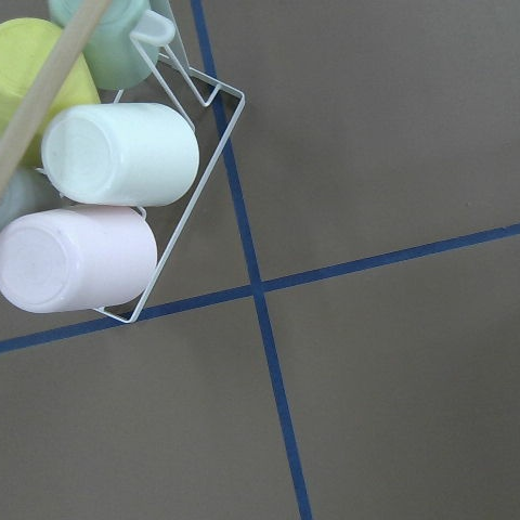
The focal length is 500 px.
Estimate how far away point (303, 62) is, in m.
0.474
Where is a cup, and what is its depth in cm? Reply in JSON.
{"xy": [121, 154], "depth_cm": 29.6}
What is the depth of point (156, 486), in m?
0.430
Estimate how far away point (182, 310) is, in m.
0.446
